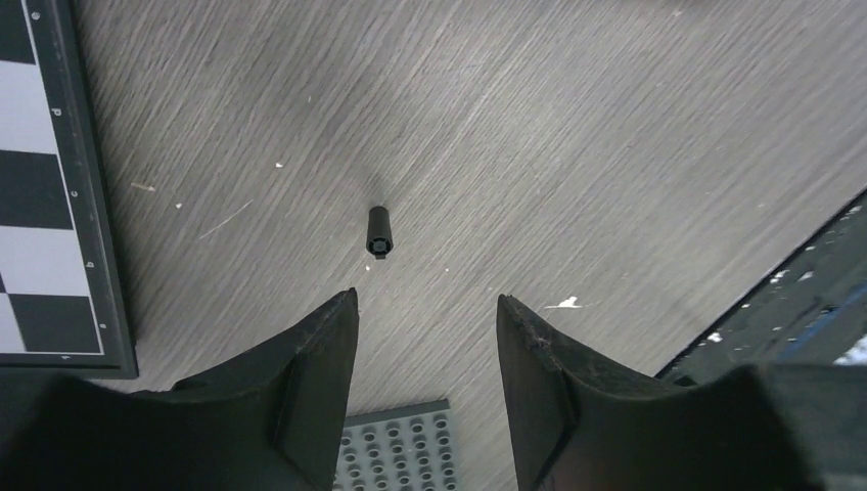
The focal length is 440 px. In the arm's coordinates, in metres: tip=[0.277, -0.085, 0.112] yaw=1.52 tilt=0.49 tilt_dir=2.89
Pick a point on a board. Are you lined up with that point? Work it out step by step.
Board: at (64, 329)
Spot straight below the gripper: (409, 211)
Offset right in the picture ≈ -0.179 m
Offset up in the picture ≈ -0.051 m
Picture right, in the arm's axes = (cos(yaw), sin(yaw)) = (cos(1.52), sin(1.52)) = (0.051, 0.999)
Picture up, in the arm's axes = (-sin(yaw), cos(yaw)) = (-0.999, 0.051)
Move = offset right · picture right + offset up · picture up = -0.179 · (0.051, 0.999) + (-0.051) · (-0.999, 0.051) = (0.042, -0.181) m
New position = tip + move = (0.277, -0.085) + (0.042, -0.181) = (0.319, -0.266) m
Distance to move = √(0.042² + (-0.181)²) = 0.186 m
Lined up (within 0.02 m)? 0.186 ≥ 0.02, so no
